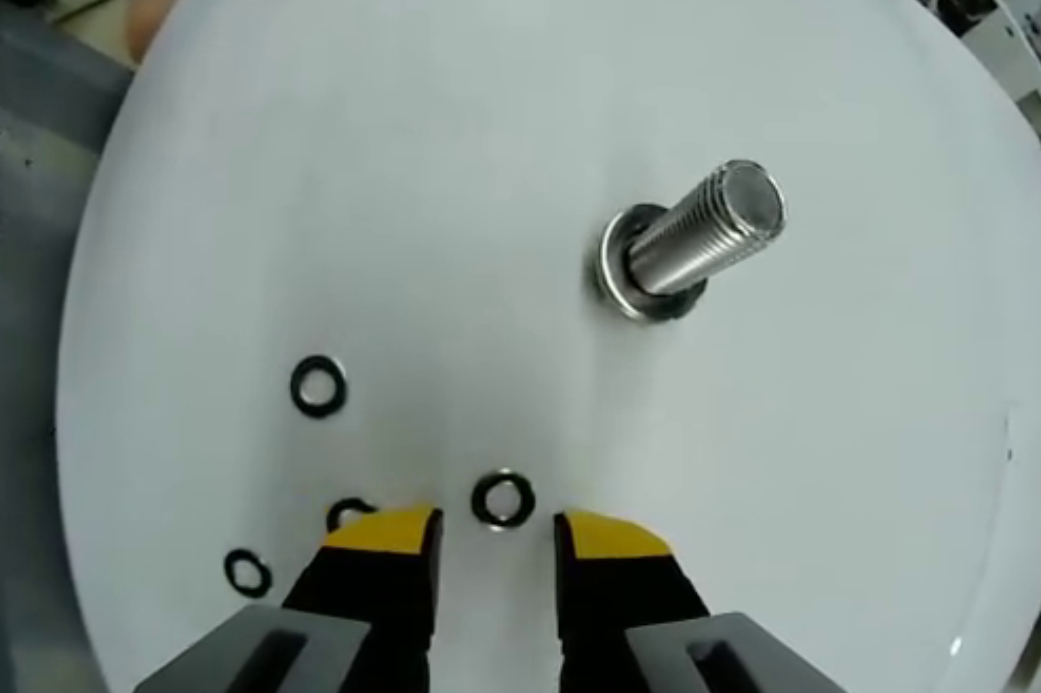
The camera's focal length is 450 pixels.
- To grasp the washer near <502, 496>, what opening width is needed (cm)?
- ~2 cm
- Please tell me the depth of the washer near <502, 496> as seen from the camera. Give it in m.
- ~0.13 m
